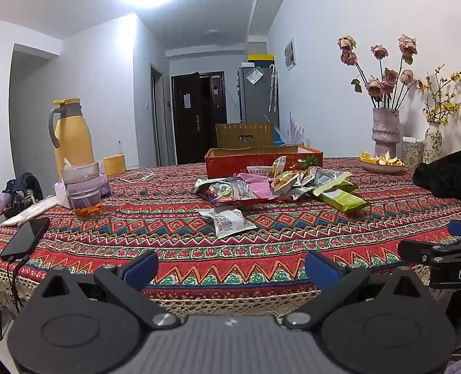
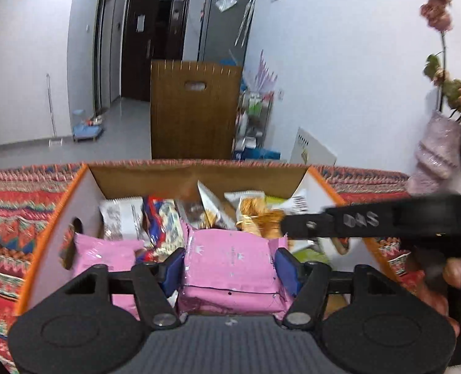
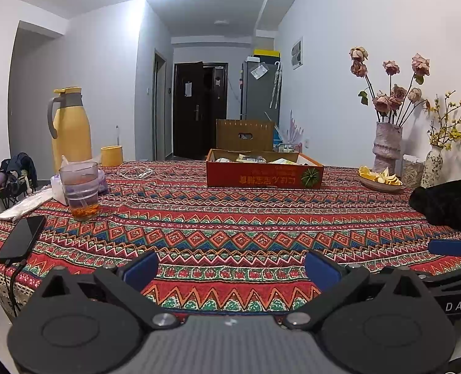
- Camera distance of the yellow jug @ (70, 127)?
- 55.6 cm
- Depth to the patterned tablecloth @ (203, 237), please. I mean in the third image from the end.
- 32.0 cm
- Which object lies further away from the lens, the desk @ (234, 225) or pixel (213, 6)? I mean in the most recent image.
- pixel (213, 6)
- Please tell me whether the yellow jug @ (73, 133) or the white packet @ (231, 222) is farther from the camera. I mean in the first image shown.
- the yellow jug
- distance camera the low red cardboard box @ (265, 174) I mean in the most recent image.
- 61.8 cm
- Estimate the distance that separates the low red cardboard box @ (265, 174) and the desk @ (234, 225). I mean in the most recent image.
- 24.6 cm
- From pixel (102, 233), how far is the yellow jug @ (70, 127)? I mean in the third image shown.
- 42.4 cm
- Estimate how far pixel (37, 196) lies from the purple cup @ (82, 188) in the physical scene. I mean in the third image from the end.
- 227.0 cm
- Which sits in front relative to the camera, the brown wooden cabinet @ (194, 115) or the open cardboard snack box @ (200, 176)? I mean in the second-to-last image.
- the open cardboard snack box
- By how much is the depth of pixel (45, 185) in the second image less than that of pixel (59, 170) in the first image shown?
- 26.8 cm
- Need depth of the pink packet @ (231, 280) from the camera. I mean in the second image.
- 12.7 cm
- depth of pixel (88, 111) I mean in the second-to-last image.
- 254.8 cm
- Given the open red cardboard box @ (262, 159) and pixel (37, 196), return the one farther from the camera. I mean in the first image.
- pixel (37, 196)
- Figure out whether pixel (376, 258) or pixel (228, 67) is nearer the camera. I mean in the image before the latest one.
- pixel (376, 258)
